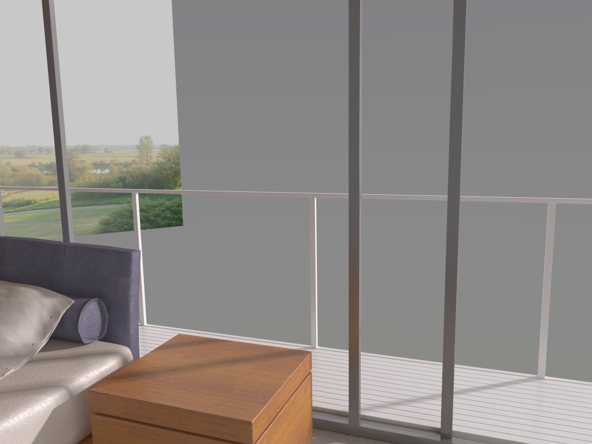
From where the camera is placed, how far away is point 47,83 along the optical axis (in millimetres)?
19833

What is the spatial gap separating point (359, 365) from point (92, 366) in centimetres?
117

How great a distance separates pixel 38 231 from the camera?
20340mm

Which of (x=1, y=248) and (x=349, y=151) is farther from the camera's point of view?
(x=1, y=248)

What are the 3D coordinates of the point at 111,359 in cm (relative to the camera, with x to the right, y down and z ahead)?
(-73, 55, 204)

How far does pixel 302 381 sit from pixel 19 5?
71.3 ft

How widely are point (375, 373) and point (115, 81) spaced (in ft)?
68.4

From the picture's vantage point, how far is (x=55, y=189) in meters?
3.88

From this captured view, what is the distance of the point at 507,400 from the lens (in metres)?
2.62

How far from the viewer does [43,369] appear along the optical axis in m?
1.92

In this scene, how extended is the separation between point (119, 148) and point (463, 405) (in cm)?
2100

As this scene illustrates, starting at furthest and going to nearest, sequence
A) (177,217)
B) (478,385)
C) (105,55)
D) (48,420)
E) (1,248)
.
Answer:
(177,217) > (105,55) > (478,385) > (1,248) > (48,420)

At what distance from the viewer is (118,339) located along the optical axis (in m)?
2.28

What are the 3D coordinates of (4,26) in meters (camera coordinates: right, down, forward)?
(-10.75, -7.19, 18.90)

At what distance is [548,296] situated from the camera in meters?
2.78

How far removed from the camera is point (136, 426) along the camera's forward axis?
172 cm

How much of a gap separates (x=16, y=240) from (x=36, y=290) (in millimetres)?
417

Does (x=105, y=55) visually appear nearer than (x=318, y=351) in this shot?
No

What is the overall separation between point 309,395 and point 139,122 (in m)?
21.3

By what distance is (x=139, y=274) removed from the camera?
90.4 inches

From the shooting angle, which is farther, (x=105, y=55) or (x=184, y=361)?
(x=105, y=55)

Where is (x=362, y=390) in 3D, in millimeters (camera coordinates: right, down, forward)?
(356, 906, 2755)

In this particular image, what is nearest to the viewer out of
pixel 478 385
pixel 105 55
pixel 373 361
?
pixel 478 385
